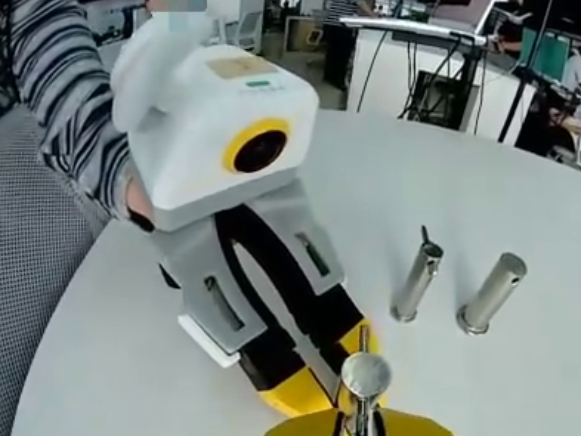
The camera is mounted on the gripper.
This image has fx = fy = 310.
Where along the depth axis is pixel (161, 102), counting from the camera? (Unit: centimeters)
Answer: 10.6 centimetres
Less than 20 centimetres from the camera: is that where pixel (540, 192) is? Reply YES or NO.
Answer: NO
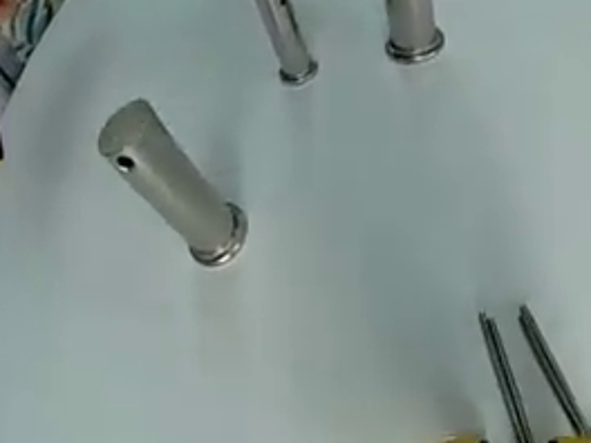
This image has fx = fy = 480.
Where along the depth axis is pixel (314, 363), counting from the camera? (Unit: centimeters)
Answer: 14.5 centimetres
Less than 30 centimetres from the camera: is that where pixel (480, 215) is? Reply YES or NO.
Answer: YES
